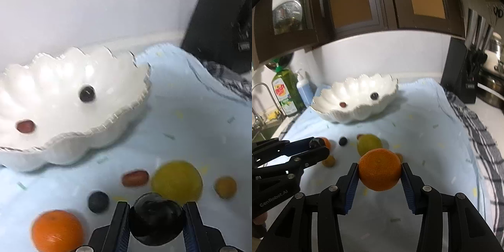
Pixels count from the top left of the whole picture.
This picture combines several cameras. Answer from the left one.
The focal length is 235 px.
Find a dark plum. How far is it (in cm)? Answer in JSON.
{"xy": [158, 218], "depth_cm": 10.9}
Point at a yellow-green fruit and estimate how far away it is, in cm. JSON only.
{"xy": [177, 182], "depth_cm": 20.4}
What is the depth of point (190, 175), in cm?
20.7
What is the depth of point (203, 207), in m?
0.23
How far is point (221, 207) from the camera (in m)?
0.23
